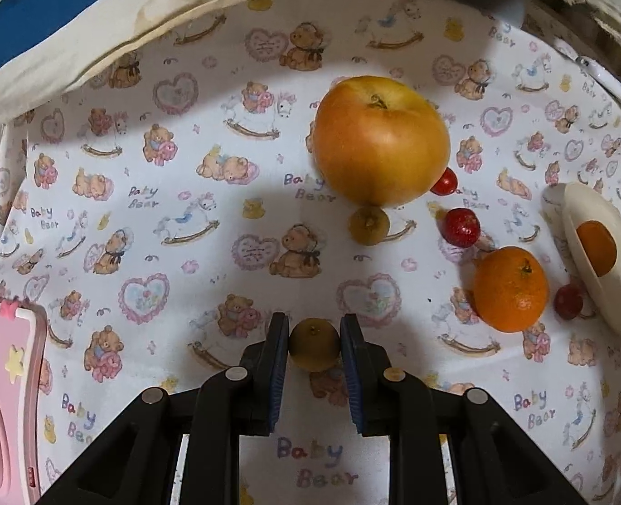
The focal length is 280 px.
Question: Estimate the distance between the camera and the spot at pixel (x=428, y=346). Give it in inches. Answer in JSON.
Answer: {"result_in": 5.3}

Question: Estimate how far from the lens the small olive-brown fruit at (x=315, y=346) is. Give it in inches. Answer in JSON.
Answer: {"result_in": 4.3}

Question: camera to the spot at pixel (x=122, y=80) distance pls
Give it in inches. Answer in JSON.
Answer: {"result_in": 5.6}

